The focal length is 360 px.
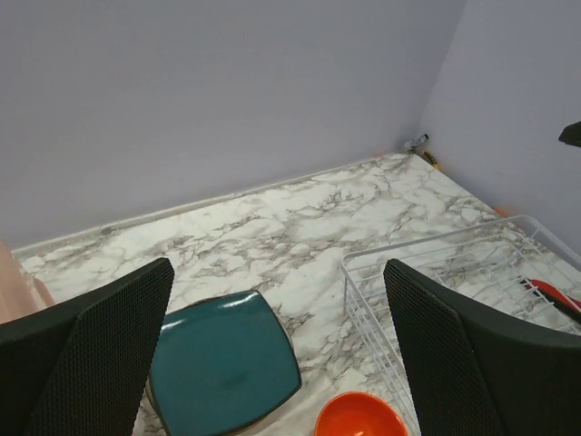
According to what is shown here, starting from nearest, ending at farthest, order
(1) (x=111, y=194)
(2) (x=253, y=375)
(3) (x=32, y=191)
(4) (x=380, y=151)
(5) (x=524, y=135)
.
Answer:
(2) (x=253, y=375) → (3) (x=32, y=191) → (1) (x=111, y=194) → (5) (x=524, y=135) → (4) (x=380, y=151)

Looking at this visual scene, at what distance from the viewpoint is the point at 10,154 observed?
536 mm

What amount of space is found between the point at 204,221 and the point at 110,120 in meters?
0.251

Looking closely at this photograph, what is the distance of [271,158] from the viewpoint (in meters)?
0.803

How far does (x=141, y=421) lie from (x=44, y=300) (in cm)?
19.2

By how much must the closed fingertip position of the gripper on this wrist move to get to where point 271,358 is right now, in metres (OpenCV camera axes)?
(-0.022, 0.167, 0.336)

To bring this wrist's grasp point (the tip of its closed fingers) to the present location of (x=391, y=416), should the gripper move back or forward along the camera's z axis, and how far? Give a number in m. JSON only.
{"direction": "forward", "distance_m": 0.278}

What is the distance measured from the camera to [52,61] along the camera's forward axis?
1.603 feet

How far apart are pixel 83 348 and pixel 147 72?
570mm

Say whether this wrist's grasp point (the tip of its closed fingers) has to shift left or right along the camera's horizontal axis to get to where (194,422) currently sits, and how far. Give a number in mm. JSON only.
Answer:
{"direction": "left", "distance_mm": 109}

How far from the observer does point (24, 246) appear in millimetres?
631

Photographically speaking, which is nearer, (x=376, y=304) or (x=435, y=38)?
(x=376, y=304)

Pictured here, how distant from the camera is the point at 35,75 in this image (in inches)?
19.28

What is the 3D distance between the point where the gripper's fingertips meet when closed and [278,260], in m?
0.520

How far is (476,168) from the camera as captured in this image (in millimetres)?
894

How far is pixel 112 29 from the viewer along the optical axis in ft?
1.640

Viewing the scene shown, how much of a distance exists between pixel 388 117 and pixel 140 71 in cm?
60.4

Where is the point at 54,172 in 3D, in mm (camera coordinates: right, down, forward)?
(-396, -83, 583)

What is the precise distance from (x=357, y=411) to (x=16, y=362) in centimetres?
45.3

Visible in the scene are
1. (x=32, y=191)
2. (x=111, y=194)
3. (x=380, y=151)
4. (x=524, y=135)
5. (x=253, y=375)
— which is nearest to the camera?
(x=253, y=375)

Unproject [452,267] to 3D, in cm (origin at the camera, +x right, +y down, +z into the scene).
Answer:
(31.6, 8.9, 70.0)

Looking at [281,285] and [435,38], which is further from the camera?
[435,38]

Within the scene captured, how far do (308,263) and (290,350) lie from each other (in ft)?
0.664

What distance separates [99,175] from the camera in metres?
0.627

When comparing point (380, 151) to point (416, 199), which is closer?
point (416, 199)

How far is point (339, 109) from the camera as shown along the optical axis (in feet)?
2.661

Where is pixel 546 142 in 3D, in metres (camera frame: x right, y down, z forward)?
(0.532, -0.168, 0.736)
